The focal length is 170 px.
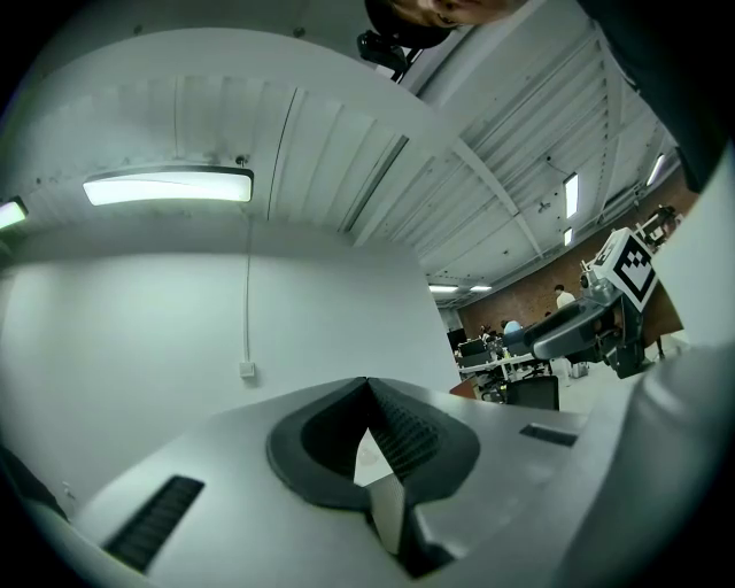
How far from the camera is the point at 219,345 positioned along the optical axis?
2.898ft

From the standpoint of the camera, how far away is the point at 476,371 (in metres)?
3.67

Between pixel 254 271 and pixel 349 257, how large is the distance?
94.2cm

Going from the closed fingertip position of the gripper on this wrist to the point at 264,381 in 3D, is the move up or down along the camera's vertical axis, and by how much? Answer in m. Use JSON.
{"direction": "down", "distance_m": 0.514}

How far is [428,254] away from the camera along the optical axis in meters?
3.02

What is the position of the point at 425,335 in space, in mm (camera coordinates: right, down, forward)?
(655, 491, 1889)

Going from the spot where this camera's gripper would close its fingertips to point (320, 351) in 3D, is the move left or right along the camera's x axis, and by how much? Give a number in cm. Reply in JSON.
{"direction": "left", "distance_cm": 35.5}

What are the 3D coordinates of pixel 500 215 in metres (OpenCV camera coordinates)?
(2.146, -1.262, 2.283)

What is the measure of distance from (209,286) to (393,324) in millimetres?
1604

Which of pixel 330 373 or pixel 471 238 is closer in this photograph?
pixel 330 373

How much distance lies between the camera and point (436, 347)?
6.272ft

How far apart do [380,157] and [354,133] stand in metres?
0.34

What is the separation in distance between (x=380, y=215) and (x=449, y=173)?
2.929 feet

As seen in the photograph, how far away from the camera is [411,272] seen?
2294mm

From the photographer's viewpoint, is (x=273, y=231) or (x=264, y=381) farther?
(x=273, y=231)

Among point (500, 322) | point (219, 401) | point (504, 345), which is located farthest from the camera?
point (500, 322)

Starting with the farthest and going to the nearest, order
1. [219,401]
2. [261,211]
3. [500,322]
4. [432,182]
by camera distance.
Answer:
[500,322], [432,182], [261,211], [219,401]

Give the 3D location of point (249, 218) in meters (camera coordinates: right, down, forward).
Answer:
(-1.113, -0.701, 1.382)

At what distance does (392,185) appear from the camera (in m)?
1.59

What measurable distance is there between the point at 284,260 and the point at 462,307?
256.86 inches

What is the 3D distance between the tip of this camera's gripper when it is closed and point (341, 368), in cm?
126.9

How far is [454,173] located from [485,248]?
2.31m

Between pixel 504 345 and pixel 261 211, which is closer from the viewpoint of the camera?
pixel 261 211

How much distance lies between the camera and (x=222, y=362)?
84.9 cm

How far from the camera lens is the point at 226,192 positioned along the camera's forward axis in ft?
2.46

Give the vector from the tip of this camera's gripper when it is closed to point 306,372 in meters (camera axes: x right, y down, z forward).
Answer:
(-0.436, 0.500, 0.993)

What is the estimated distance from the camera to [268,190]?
4.067 feet
